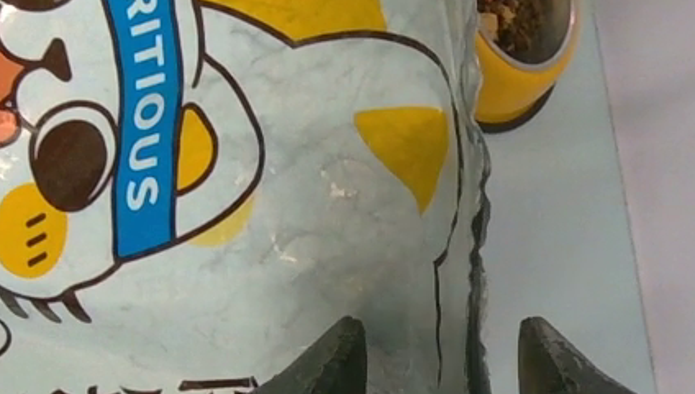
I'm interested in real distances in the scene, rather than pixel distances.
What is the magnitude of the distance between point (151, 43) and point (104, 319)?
0.07m

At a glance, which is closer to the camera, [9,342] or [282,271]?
[282,271]

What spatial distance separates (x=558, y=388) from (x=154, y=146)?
0.365 ft

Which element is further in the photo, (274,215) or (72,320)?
(72,320)

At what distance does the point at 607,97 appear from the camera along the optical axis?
657mm

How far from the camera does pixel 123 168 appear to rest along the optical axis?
17.4 centimetres

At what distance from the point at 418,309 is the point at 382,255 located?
0.01m

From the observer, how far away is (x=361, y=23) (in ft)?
0.49

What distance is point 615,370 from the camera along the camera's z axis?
617 millimetres

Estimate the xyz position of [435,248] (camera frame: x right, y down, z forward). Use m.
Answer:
(0.019, 0.011, 0.148)

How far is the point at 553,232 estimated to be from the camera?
578 millimetres

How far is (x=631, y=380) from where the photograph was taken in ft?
2.08

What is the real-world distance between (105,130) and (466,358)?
0.10 metres

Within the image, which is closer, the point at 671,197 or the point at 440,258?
the point at 440,258

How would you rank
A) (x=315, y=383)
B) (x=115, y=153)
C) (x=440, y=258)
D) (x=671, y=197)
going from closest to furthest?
1. (x=315, y=383)
2. (x=440, y=258)
3. (x=115, y=153)
4. (x=671, y=197)

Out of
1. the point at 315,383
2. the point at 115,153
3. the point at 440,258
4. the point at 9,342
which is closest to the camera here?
the point at 315,383

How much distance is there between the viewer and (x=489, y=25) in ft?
1.68

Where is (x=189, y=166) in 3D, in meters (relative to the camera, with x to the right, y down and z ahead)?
(-0.035, -0.007, 0.166)

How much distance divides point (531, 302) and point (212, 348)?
0.43 m

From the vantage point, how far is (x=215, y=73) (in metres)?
0.17

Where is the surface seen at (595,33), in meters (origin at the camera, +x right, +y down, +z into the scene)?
(0.237, -0.156, 0.659)

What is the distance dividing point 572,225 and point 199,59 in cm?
49.0

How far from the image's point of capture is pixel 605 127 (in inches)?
25.45
